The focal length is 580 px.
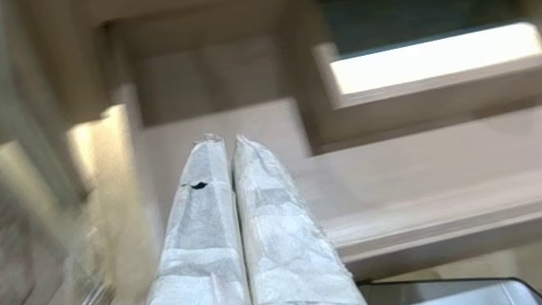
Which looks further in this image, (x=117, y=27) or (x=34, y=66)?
(x=117, y=27)

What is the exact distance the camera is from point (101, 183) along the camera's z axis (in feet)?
3.44

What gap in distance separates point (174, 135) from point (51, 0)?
0.28 m

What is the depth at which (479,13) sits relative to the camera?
1030 mm

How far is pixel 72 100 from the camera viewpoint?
0.79 meters

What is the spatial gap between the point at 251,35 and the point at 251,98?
0.347ft

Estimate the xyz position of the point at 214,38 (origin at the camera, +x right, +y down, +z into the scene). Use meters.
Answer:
(-0.089, -0.168, 0.868)

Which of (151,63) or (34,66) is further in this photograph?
(151,63)

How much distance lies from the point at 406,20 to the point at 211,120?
0.39 m

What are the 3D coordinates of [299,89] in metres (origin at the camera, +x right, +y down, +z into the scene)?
(0.037, -0.092, 0.877)

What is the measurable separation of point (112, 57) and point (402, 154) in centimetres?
42.8

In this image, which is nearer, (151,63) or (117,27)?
(117,27)

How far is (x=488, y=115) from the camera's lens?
0.90 m

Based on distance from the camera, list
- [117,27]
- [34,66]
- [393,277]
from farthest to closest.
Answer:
[393,277] → [117,27] → [34,66]

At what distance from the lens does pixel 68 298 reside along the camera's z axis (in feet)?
3.01

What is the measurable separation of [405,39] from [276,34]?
0.22 metres

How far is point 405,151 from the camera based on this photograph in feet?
2.83

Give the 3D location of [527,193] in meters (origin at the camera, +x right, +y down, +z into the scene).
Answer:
(0.344, 0.059, 0.852)

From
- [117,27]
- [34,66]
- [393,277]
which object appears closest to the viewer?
[34,66]

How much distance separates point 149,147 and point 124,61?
136 mm

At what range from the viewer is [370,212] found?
2.672 ft

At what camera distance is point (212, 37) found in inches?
34.06

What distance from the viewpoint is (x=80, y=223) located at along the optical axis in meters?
0.97
